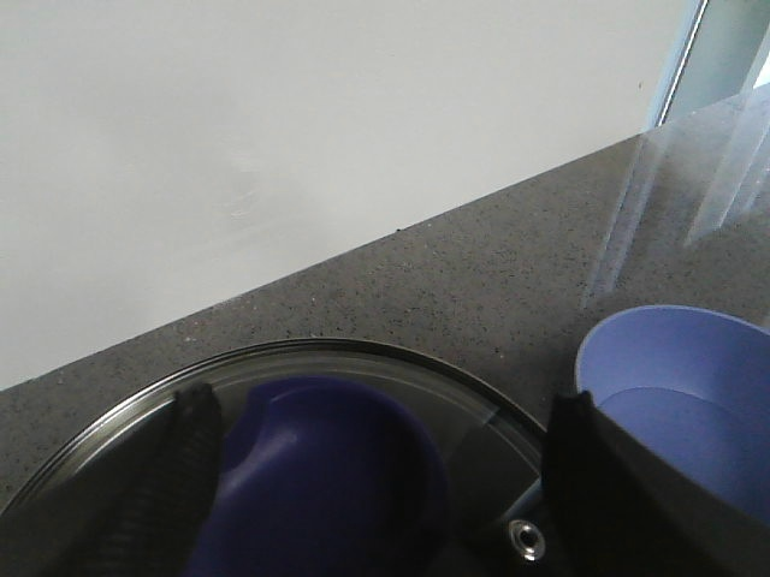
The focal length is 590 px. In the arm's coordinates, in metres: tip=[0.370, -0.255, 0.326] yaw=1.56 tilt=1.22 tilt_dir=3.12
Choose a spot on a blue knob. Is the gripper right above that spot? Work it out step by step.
Blue knob: at (325, 481)
Going straight down, the gripper lands at: (371, 557)
Gap right in the picture: about -0.013 m
Gap up in the picture: about 0.019 m
Picture right, in the arm's axes = (cos(yaw), sin(yaw)) = (cos(1.56), sin(1.56)) = (0.011, 1.000)
Picture up, in the arm's axes = (-sin(yaw), cos(yaw)) = (-1.000, 0.011)
Move = gap right * picture right + gap up * picture up = -0.013 * (0.011, 1.000) + 0.019 * (-1.000, 0.011) = (-0.019, -0.013) m
New position = tip + move = (0.370, -0.255) + (-0.019, -0.013) = (0.351, -0.268) m
Length of the move = sqrt((-0.019)^2 + (-0.013)^2) = 0.023 m
Lined up (within 0.02 m)? 0.023 >= 0.02, so no
